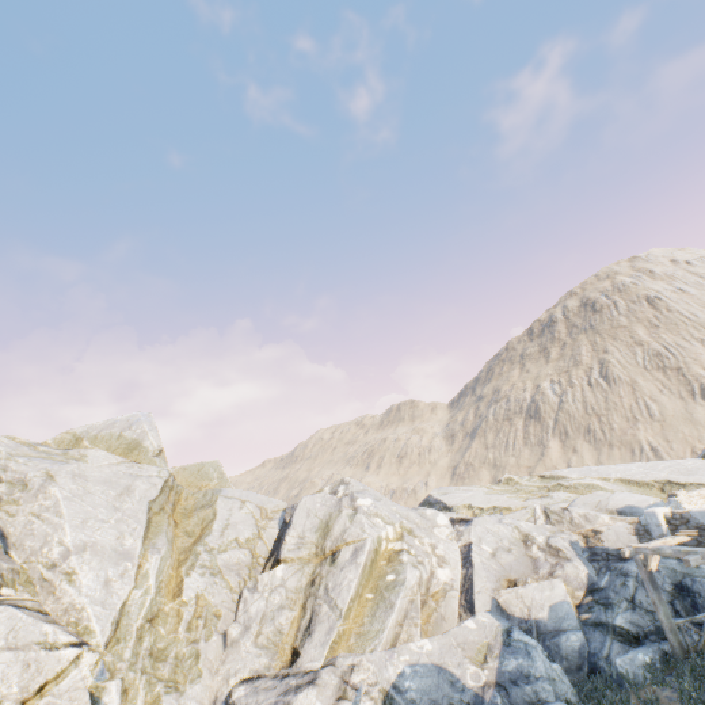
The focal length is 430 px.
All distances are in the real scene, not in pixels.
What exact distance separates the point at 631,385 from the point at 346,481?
6358 centimetres

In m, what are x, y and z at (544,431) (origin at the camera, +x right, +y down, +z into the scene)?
(32.28, 13.25, 70.89)

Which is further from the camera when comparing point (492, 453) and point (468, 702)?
point (492, 453)

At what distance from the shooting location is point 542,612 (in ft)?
47.4

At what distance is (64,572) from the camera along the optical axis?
13301mm

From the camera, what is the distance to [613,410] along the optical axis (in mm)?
63877

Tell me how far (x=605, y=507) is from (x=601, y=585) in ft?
25.9

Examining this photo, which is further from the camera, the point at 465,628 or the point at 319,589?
the point at 319,589

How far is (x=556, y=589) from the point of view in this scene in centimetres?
1486

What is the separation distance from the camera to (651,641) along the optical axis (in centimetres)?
1280

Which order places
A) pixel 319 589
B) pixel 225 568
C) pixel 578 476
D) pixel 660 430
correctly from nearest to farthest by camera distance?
pixel 319 589
pixel 225 568
pixel 578 476
pixel 660 430

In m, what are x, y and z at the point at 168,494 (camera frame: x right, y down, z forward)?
(-7.42, 5.78, 18.50)

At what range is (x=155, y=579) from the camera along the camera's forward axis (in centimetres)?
1458

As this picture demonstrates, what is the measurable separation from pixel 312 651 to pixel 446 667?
12.4ft

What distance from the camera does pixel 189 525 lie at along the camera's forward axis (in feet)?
60.0

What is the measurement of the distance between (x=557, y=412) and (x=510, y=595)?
63.7 m

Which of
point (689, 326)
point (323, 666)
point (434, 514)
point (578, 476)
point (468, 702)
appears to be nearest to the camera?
point (468, 702)

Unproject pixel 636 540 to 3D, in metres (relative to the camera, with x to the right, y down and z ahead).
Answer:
(12.23, 8.05, 18.05)

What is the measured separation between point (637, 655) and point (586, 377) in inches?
2779

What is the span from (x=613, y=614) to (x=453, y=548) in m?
5.44

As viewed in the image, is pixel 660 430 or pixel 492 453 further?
pixel 492 453

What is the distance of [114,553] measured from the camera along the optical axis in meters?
14.4

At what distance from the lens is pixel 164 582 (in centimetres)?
1504
